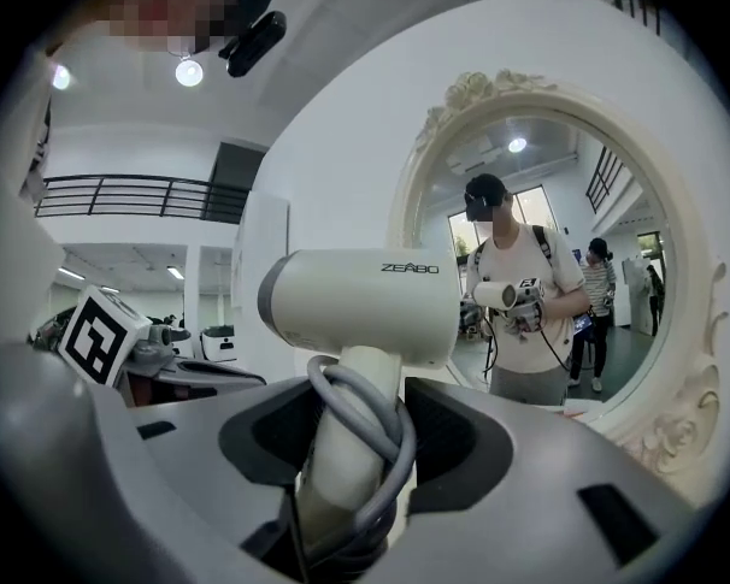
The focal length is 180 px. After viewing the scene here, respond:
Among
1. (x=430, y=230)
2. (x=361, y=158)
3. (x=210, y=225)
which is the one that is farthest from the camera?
(x=210, y=225)

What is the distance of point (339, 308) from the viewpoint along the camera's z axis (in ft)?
0.295

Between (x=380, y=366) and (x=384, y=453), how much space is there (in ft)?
0.131

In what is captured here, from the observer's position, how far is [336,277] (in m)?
0.094

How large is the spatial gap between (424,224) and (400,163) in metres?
0.158

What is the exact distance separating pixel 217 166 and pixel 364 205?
4.247m

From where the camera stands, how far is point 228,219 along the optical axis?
9.264 feet

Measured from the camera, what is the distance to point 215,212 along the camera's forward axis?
8.754 ft

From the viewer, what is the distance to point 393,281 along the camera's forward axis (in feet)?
0.284

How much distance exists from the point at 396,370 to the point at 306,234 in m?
0.801

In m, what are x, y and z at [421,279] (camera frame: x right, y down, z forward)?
(0.027, -0.006, 0.085)

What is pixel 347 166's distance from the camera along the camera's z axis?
0.527m

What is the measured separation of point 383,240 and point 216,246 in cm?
322.7

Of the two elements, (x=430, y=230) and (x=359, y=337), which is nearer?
(x=359, y=337)

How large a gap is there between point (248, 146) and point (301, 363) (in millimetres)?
4512

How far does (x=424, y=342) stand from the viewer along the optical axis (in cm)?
8.2

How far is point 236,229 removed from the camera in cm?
260.5

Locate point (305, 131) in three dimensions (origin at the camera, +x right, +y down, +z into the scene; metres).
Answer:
(-0.394, -1.047, 0.931)

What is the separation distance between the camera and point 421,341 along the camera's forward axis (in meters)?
0.082

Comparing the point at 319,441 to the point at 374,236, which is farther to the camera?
the point at 374,236

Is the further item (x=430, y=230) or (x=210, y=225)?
(x=210, y=225)

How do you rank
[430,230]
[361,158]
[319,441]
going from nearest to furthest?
[319,441]
[430,230]
[361,158]

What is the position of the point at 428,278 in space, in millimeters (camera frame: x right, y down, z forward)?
(30, -6, 84)
